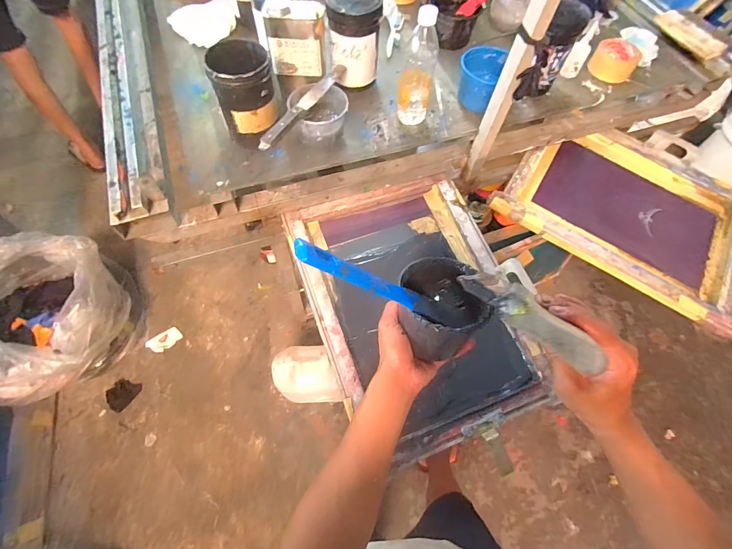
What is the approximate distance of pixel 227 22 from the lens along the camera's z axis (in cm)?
91.5

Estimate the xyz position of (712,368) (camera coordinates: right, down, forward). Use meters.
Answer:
(1.399, 0.378, 1.470)

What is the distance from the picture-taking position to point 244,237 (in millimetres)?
775

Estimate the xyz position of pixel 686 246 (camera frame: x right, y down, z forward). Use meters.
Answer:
(0.769, -0.067, 0.875)

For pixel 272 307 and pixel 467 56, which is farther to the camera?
pixel 272 307

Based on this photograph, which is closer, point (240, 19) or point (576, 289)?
point (240, 19)

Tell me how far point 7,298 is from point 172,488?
92.1 centimetres

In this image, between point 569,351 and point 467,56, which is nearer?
point 569,351

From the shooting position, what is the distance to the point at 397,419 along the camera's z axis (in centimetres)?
42.7

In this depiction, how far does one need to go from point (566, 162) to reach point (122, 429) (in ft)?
5.308

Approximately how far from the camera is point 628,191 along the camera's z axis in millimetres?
892

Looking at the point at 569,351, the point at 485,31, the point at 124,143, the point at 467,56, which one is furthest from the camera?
the point at 485,31

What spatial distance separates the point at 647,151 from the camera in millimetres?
924

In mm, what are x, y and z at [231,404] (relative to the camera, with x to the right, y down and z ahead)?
(-488, 474, 1327)

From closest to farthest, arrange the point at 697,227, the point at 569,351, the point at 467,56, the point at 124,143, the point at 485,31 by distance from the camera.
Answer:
the point at 569,351 → the point at 124,143 → the point at 467,56 → the point at 697,227 → the point at 485,31

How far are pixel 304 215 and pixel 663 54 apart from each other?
100.3 cm

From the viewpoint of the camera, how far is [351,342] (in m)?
0.712

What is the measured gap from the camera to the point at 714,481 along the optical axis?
1.263m

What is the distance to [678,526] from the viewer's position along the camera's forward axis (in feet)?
1.057

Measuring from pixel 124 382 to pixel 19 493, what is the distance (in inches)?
15.25

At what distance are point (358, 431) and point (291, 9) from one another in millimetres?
726

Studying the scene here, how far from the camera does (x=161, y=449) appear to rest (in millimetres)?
1242

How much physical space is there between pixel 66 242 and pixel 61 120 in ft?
2.126
